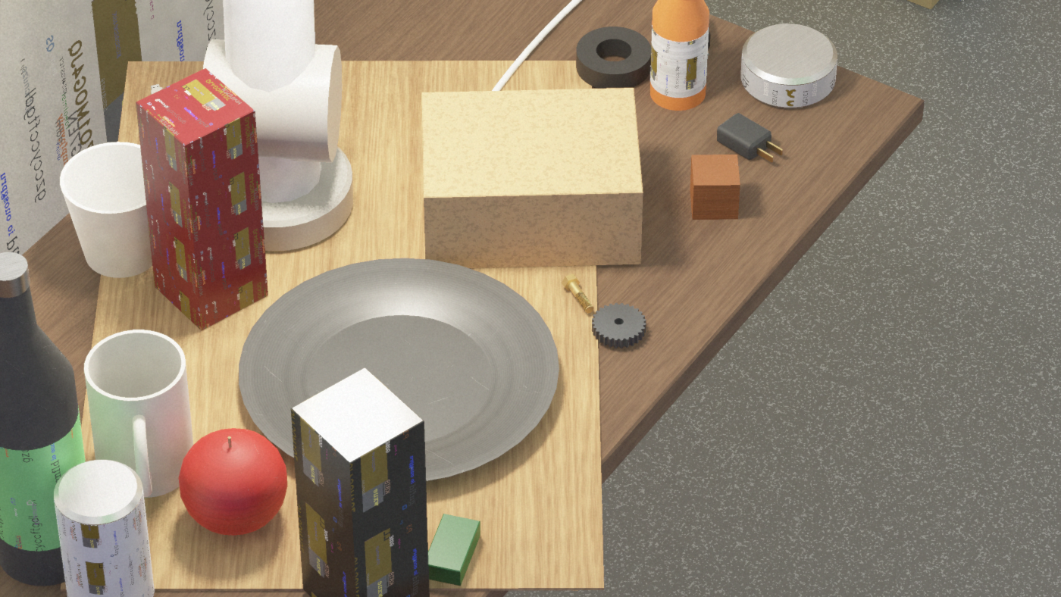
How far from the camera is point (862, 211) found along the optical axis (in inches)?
154.99

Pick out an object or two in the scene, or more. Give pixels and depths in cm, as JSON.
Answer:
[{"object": "charger", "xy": [746, 138], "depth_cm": 301.3}, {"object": "mug", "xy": [140, 406], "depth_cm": 265.3}]

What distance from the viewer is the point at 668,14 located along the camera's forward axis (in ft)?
9.860

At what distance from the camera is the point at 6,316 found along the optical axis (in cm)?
248.9

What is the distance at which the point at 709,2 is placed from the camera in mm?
4214

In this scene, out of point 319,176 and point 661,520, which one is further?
point 661,520

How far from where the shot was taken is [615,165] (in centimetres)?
288.6

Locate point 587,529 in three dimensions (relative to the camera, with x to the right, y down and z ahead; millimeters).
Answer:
(45, 181, 2698)

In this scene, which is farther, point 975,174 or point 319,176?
point 975,174

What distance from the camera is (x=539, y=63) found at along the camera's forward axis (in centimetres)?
311.3

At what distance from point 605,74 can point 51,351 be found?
72.5cm

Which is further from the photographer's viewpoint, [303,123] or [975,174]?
[975,174]

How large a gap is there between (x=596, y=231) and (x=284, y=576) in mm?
431

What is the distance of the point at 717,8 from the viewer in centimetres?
420.5

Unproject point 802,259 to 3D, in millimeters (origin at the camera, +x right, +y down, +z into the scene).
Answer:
(306, -44, 3879)

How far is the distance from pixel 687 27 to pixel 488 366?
1.260 feet

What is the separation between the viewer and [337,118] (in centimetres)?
291.8

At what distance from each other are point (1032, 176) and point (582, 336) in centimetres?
125.8
